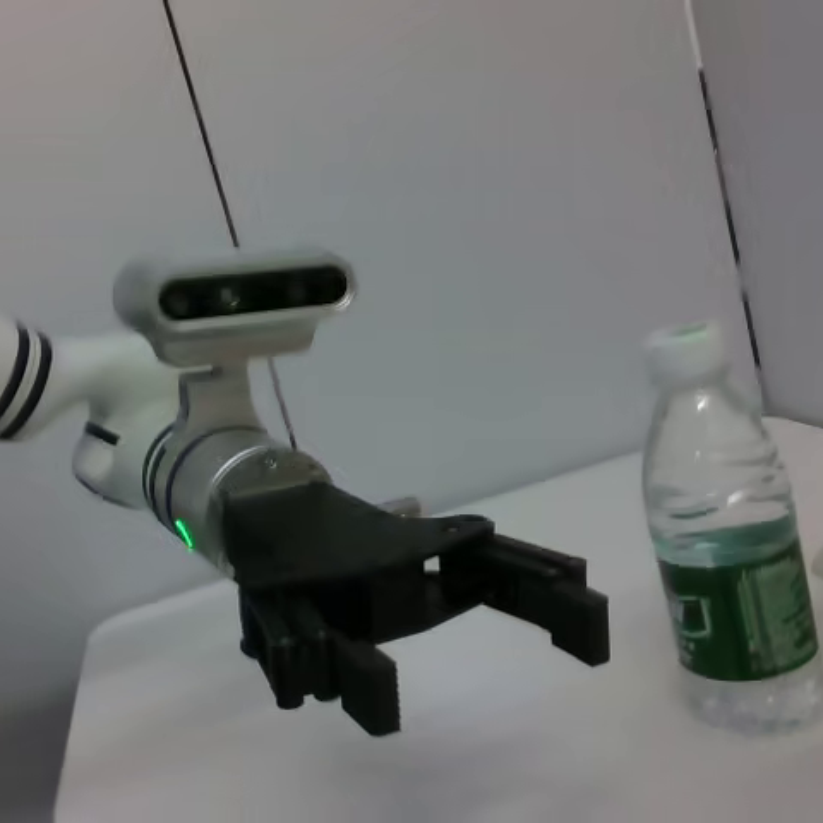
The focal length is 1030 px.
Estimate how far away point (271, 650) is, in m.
0.318
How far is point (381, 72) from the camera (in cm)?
79.8
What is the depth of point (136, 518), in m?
0.833
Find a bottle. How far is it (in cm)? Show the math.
Pixel: (717, 487)
Endpoints: (685, 326), (762, 732)
Size in the image = sqrt((762 - 685)^2 + (732 - 326)^2) = 413 px
True size ≈ 17.9 cm
Depth = focal length * true size / size in the image = 1030 * 17.9 / 413 = 44.6 cm
